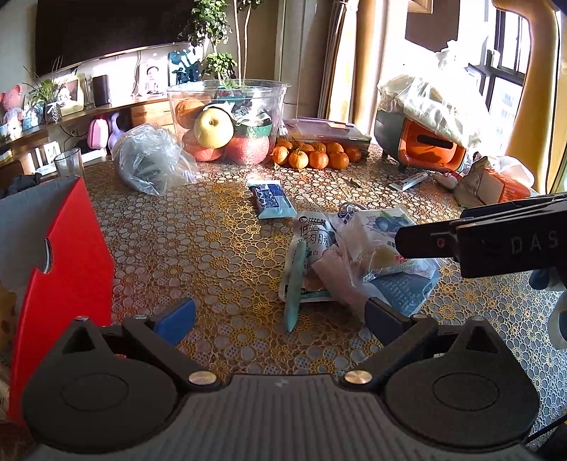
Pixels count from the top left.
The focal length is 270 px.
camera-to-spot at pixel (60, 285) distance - 11.8 centimeters
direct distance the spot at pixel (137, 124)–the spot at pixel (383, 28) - 153.4 centimeters
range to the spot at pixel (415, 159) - 48.6 centimeters
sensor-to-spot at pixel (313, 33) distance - 120.4 centimeters
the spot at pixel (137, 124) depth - 127.5 centimeters
